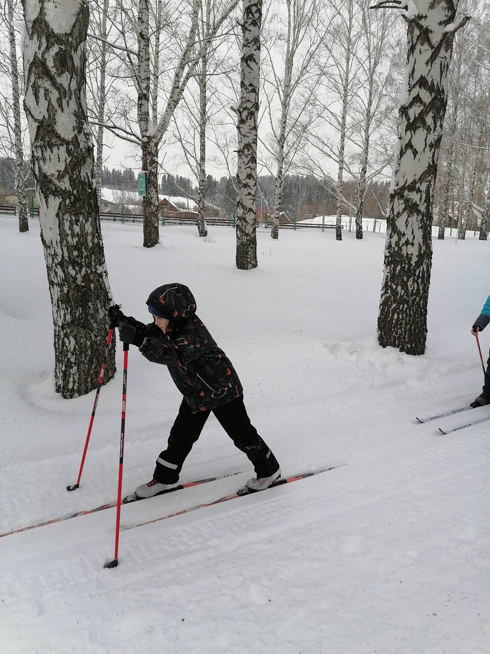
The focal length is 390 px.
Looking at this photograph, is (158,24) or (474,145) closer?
(158,24)

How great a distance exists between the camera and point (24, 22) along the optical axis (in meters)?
3.49

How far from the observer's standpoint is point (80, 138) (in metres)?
3.62

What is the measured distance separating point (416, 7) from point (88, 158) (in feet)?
14.4

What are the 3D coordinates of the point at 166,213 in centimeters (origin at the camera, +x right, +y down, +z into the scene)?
(-889, -1284, 4384)

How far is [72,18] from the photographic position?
11.2 feet

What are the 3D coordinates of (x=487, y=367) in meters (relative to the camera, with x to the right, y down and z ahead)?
(2.80, 0.46, 4.47)

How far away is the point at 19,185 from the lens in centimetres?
1449

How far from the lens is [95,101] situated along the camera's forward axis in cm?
1627

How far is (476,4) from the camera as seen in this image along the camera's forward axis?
1705 centimetres

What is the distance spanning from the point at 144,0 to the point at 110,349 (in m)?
9.49

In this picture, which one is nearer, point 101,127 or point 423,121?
point 423,121

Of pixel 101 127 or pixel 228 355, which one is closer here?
pixel 228 355

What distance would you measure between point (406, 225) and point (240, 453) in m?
3.66

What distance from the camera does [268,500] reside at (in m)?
2.91

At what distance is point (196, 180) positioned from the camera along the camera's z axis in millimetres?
20922

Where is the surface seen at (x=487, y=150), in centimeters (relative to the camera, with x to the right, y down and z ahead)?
(999, -727, 1591)

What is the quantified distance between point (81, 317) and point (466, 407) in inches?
169

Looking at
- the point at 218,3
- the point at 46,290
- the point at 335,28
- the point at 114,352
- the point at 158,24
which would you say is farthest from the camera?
the point at 335,28

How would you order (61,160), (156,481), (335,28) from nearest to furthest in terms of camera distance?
1. (156,481)
2. (61,160)
3. (335,28)

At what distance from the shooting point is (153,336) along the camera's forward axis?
2.66 m

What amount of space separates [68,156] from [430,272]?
15.3ft

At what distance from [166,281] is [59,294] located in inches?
138
